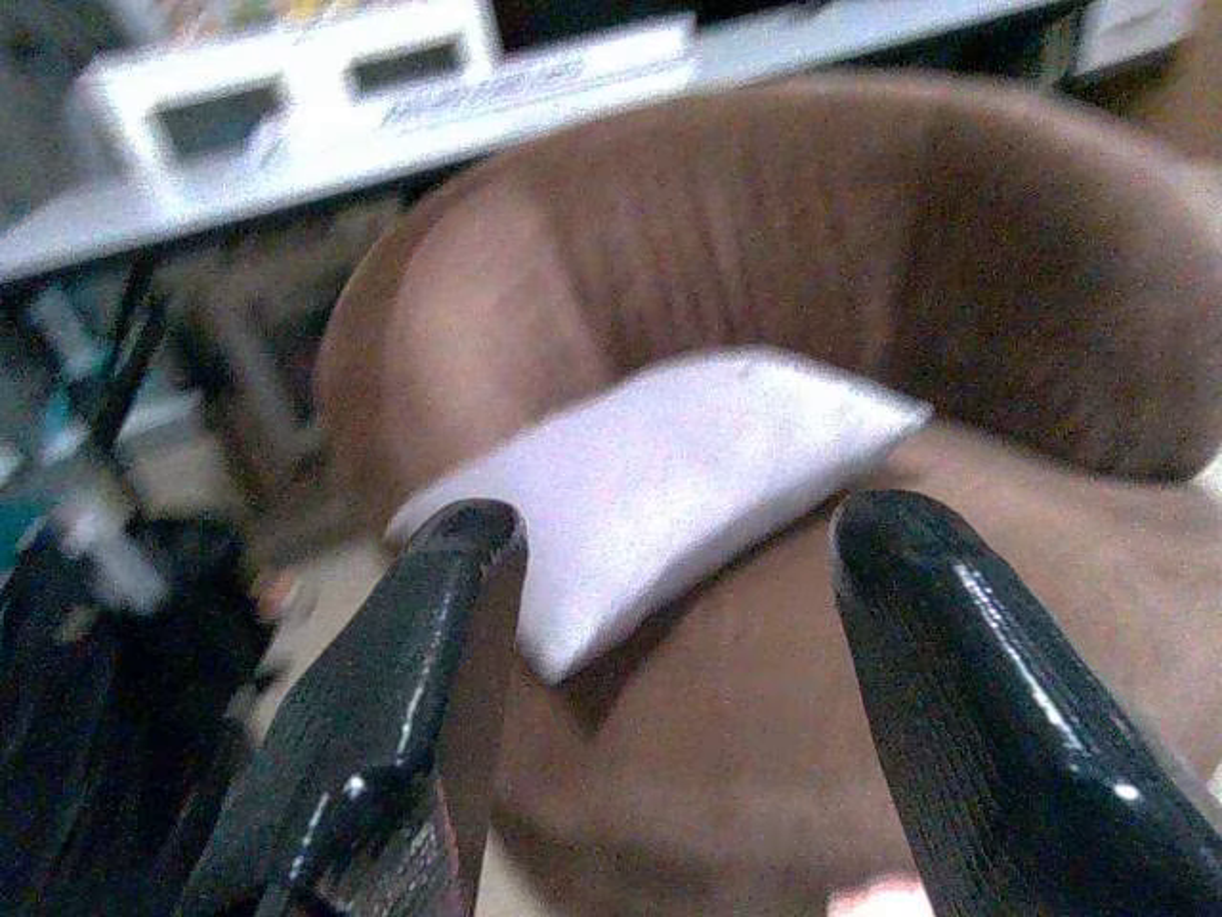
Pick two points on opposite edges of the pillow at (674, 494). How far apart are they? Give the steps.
Physical size ≈ 18.9 cm
Edge pixels: (605, 394), (723, 564)
Size in the image = sqrt((723 - 605)^2 + (564 - 394)^2) = 207 px
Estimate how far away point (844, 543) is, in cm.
9.8
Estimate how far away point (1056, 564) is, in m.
0.652
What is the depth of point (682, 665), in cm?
61.9
